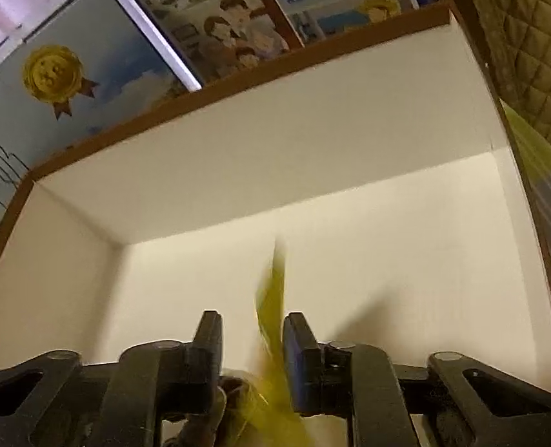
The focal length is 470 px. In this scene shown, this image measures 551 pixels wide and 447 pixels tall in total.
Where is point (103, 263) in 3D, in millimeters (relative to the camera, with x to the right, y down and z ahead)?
(-156, 37, 420)

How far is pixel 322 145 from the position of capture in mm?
308

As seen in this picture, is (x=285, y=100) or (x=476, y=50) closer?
(x=476, y=50)

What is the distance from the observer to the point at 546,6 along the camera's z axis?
40.0 centimetres

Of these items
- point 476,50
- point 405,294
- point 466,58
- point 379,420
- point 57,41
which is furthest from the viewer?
point 57,41

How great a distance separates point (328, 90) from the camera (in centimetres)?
27.0

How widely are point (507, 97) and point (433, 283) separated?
1.006ft

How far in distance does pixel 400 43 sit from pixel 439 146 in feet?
0.272

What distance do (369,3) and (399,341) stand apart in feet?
0.762

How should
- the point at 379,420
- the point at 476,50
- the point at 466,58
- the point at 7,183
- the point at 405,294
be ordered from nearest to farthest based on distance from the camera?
the point at 379,420 < the point at 476,50 < the point at 466,58 < the point at 405,294 < the point at 7,183

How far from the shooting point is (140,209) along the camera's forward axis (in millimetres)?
381

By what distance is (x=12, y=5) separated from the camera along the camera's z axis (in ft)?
3.501

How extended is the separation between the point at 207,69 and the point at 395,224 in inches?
8.97

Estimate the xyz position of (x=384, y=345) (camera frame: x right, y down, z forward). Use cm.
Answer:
(6.1, 6.8, 25.9)

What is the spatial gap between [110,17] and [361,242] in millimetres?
239

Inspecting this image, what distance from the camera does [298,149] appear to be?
0.312 m

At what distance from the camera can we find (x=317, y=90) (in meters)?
0.272

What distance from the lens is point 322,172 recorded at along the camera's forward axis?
0.328 meters

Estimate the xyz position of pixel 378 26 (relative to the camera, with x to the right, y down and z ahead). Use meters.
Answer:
(0.055, -0.104, 0.237)

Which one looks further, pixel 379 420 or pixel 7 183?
pixel 7 183

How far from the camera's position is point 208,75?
0.424m

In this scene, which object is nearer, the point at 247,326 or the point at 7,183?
the point at 247,326

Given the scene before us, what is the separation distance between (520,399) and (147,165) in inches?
12.00
